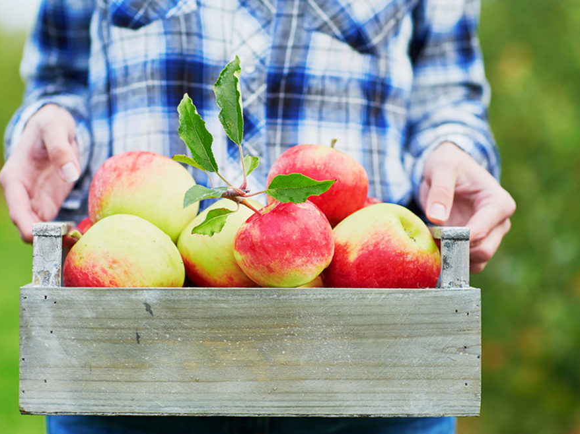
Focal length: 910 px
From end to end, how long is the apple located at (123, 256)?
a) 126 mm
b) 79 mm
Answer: b
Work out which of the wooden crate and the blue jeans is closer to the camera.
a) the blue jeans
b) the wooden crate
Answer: b
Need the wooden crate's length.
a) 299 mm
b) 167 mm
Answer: a
